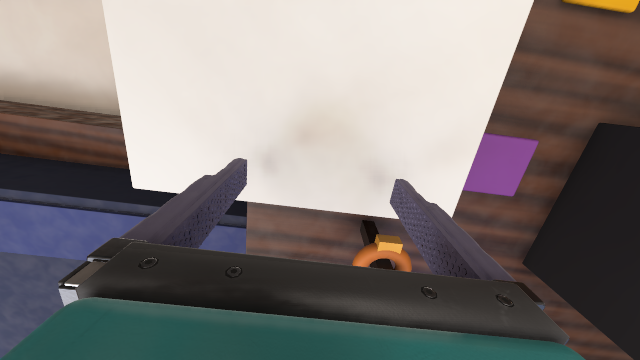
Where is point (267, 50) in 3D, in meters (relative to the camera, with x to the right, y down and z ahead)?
(-0.045, -0.112, 0.204)

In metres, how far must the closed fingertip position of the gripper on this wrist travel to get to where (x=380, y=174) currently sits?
0.073

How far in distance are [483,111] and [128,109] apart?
13.17 inches

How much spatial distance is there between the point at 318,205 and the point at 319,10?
7.05 inches

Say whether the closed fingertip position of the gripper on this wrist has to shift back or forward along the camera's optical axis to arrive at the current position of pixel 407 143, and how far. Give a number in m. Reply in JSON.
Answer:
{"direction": "forward", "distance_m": 0.025}

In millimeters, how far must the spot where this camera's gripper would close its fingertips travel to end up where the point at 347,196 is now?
57

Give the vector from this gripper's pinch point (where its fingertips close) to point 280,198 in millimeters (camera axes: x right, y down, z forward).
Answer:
(-43, 19, 47)

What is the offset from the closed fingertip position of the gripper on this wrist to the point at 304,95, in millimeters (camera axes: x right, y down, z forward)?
(-15, -79, 9)

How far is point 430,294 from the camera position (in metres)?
0.070

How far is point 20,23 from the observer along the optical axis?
90.1 centimetres

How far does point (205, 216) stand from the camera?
12.9cm

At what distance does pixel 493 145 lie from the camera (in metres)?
0.338

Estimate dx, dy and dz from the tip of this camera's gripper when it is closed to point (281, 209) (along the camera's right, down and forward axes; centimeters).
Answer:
(-6.3, 4.7, 17.5)

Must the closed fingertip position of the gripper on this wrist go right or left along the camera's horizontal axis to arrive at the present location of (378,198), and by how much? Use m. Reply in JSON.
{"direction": "right", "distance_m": 0.063}

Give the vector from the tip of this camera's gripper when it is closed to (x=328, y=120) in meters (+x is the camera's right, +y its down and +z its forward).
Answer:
(0.007, -0.058, 0.017)

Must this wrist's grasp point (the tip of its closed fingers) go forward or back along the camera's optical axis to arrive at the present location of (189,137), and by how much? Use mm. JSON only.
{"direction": "forward", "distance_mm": 23}

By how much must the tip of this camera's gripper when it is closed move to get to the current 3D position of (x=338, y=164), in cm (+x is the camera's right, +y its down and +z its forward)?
(1.8, -1.7, 3.3)

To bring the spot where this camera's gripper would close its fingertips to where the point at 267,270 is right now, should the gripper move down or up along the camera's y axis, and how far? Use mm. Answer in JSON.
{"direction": "down", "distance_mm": 26}

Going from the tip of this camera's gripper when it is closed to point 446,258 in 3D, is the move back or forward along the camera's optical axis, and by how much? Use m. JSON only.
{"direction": "back", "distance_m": 0.086}

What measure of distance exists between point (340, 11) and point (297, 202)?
180 millimetres
